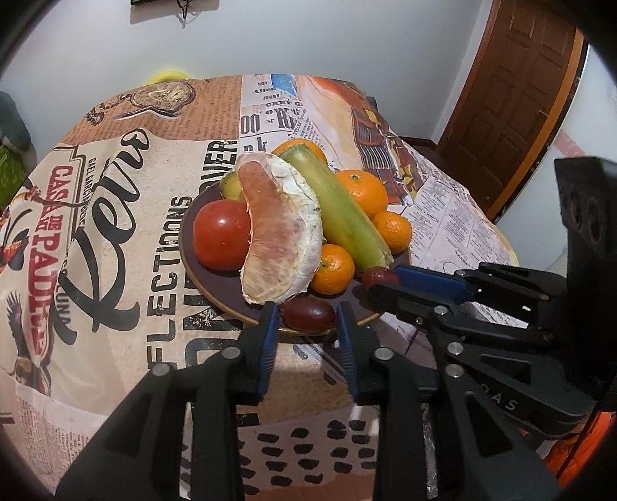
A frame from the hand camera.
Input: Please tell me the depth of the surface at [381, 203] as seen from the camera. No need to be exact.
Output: 20cm
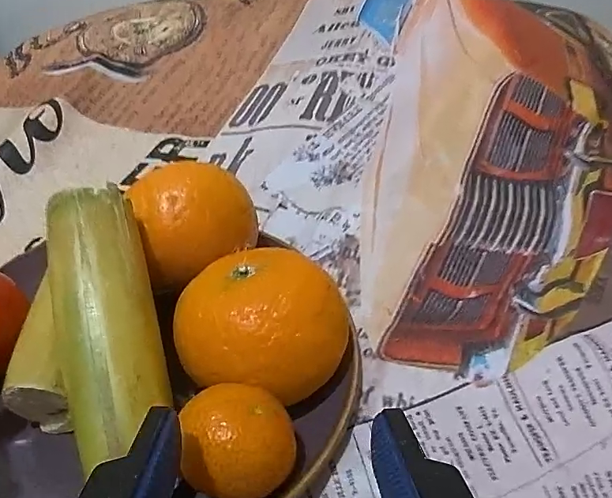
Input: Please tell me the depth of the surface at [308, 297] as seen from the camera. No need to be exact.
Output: 16cm
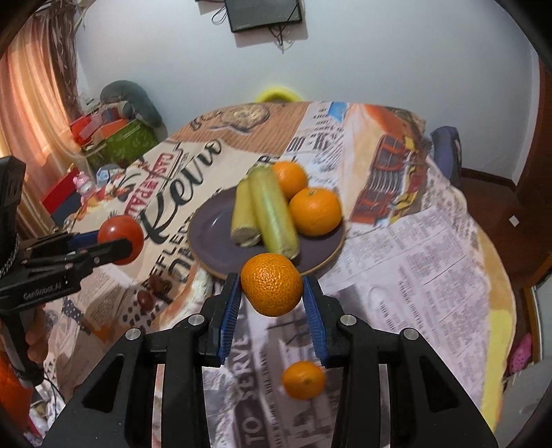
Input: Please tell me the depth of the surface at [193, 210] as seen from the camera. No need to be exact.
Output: 32cm
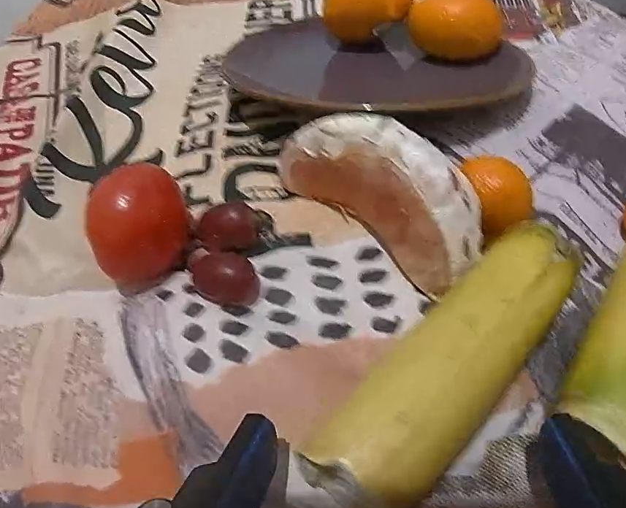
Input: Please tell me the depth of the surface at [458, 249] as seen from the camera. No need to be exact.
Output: 14cm
